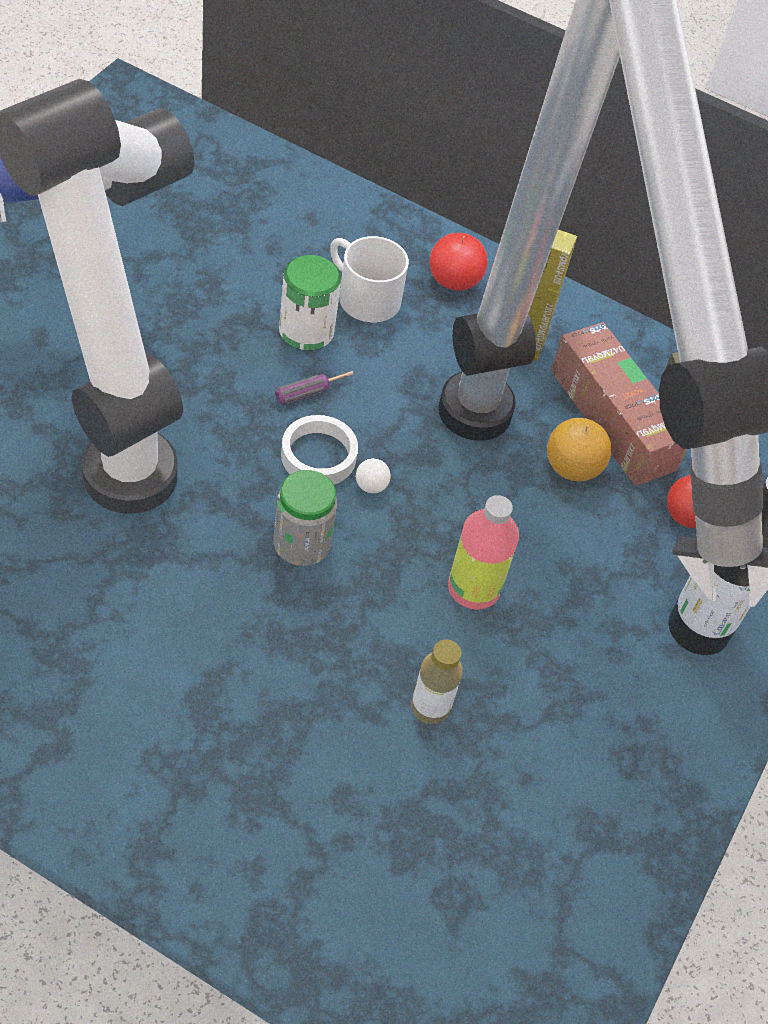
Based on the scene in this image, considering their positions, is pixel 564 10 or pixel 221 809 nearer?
pixel 221 809

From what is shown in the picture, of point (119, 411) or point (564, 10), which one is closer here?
point (119, 411)

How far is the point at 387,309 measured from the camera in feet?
6.334

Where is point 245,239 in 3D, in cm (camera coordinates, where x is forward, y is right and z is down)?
(200.8, -19.5, -38.3)

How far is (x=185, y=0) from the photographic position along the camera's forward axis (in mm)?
3436

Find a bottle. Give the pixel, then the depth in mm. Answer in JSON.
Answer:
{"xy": [437, 683], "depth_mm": 1524}

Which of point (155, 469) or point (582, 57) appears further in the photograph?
point (155, 469)

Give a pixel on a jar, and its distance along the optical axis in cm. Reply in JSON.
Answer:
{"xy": [305, 517], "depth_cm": 161.6}

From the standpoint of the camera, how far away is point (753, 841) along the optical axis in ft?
7.581

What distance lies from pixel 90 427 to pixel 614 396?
0.659 meters

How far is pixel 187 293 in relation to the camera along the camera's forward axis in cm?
193.4

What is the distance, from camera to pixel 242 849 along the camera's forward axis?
1482mm

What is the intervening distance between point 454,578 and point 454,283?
0.485 meters

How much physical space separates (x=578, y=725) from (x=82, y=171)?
803 mm

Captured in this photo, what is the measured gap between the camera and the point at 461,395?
182.2cm

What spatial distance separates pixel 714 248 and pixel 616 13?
0.761 feet

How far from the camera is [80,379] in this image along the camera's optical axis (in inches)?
71.83

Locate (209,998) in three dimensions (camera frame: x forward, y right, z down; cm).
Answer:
(206.3, -25.2, 70.3)

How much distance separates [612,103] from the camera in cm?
210.2
